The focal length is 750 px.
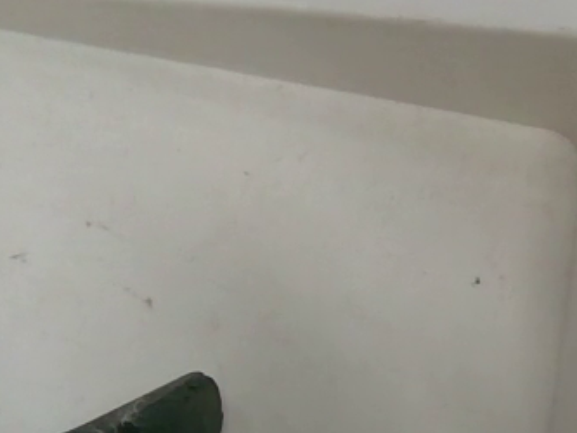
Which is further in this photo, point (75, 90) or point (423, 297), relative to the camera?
point (75, 90)

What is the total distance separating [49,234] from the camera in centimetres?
17.4

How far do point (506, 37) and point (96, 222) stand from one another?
0.093 m

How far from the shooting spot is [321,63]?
166mm

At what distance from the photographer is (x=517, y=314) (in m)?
0.141

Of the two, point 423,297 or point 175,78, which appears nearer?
point 423,297

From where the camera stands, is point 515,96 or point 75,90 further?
point 75,90

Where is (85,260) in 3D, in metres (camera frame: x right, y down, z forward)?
(-0.041, 0.010, 0.169)

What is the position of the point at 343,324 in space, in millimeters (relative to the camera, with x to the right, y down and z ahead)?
(11, 21, 150)

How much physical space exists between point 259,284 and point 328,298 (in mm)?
15

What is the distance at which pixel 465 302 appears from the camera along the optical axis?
0.476 feet

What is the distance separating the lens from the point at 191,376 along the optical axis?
14.6cm

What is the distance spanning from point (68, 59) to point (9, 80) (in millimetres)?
14

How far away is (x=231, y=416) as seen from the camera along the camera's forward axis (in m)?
0.150

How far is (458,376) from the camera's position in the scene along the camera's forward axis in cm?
14.0

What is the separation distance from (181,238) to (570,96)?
3.36 inches

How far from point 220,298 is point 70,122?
5.5 cm

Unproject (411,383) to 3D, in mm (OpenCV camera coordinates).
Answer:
(23, 32, 142)

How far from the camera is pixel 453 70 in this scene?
15.4 cm

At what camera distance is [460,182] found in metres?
0.155
